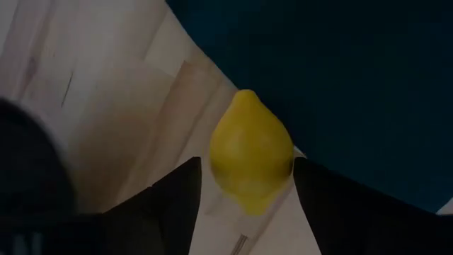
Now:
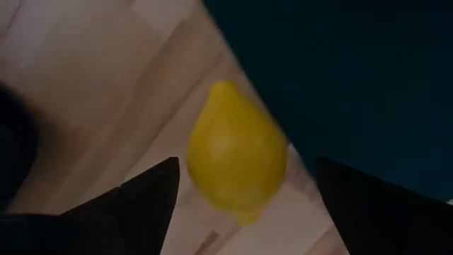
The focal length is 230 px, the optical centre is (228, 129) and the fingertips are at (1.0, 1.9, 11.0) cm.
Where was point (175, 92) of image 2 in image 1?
[188, 119]
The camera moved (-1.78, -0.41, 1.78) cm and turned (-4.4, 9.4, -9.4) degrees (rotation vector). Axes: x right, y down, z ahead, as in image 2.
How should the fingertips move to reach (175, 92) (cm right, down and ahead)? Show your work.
In image 1: (188, 119)
Lens distortion: small
Without the rotation = (188, 119) rotated by (4.4, -9.4, 9.4) degrees = (151, 90)
Disparity in x = 151 - 175 = -24 px
Pixels from centre = 151 - 228 = -77 px
Depth = (focal length · move right - pixels from centre · move ahead) / disparity = (230 · (-1.78) - (-77) · 1.78) / (-24) = (-409.4 - (-137.06)) / (-24) = -272.34 / (-24) = 11.3 cm
Right of the camera = (x - centre x) · depth / focal length = (175 - 228) · 11.3 / 230 = -2.6 cm
Down from the camera = (y - centre y) · depth / focal length = (92 - 129) · 11.3 / 230 = -1.8 cm
Offset = (right, down, depth) - fingertips = (-2.6, -1.8, 11.3) - (1.0, 1.9, 11.0) = (-3.6, -3.7, 0.3) cm
Would closing now pinch that exact spot? no
